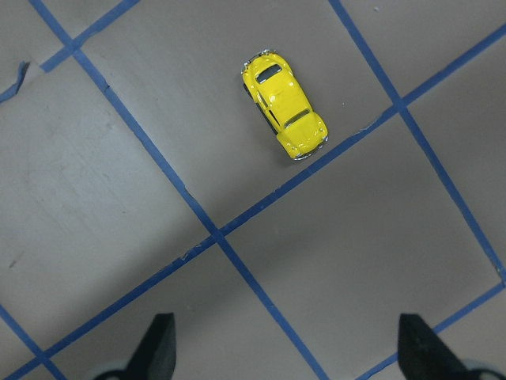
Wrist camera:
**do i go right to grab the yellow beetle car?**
yes

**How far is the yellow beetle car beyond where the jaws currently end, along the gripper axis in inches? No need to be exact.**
approximately 8 in

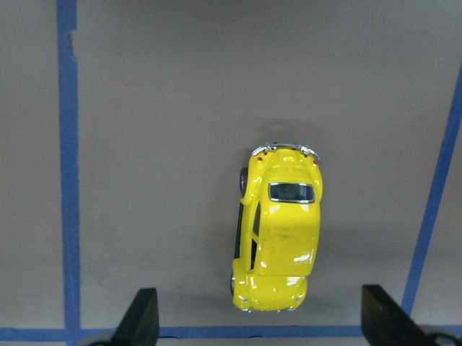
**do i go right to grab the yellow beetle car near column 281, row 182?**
yes

